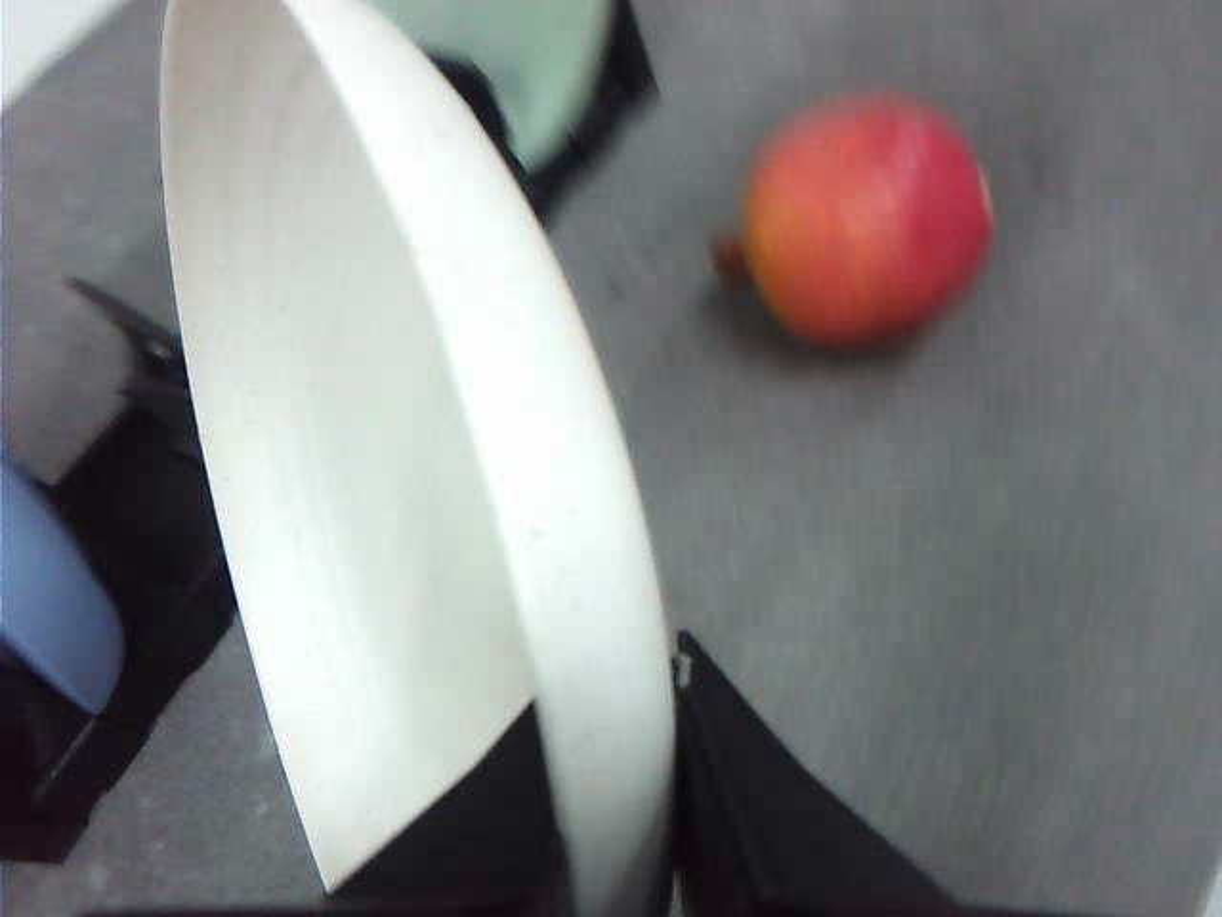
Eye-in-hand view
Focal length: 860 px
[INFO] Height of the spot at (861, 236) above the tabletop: 5.3cm
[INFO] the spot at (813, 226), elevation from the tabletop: 5.5cm
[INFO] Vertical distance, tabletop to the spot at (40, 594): 9.6cm
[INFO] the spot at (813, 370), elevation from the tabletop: 0.0cm
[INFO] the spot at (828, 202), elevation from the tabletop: 5.9cm
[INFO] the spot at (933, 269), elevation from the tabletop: 3.7cm
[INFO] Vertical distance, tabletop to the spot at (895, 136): 6.4cm
